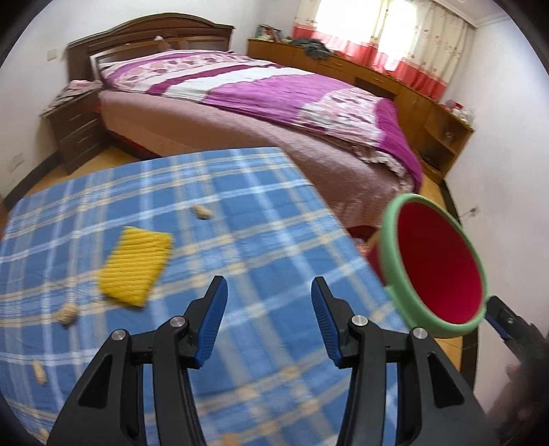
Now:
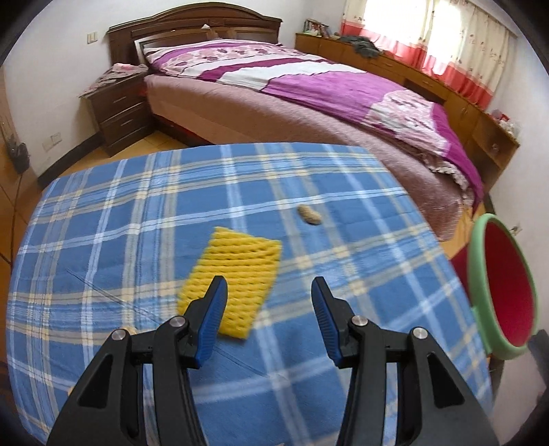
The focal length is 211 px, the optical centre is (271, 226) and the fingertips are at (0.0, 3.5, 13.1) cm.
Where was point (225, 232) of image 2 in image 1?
[131, 230]
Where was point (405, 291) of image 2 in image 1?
[289, 271]
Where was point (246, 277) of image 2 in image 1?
[141, 261]
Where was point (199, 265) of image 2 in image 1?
[112, 255]
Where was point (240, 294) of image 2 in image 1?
[137, 273]
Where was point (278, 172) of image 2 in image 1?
[184, 179]
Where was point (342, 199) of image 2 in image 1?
[235, 196]
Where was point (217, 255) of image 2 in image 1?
[124, 246]
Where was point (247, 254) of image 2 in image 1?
[145, 244]
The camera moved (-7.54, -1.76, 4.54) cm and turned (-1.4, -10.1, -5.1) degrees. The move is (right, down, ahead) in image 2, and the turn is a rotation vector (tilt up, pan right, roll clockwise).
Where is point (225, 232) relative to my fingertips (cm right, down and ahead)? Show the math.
Match in image 1: (131, 230)
Lens distortion: too large to triangulate
Estimated depth ~ 16.7 cm
Right of the camera = (x - centre x) * depth / focal length = (225 - 271) * 16.7 / 211 = -3.6 cm
Down from the camera = (y - centre y) * depth / focal length = (232 - 226) * 16.7 / 211 = 0.5 cm
Offset = (right, down, depth) - fingertips = (-3.6, 0.5, 16.7) - (0.0, 3.5, 13.1) = (-3.6, -3.0, 3.6) cm
If I closed now, would that point be between the fingertips? no
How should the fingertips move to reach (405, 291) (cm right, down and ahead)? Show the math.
Match in image 1: (289, 271)
Lens distortion: too large to triangulate
Estimated depth ~ 16.5 cm
Right of the camera ~ 12.7 cm
Down from the camera ~ 6.1 cm
Offset = (right, down, depth) - fingertips = (12.7, 6.1, 16.5) - (0.0, 3.5, 13.1) = (12.7, 2.6, 3.4) cm
If I closed now, would that point be between the fingertips? no
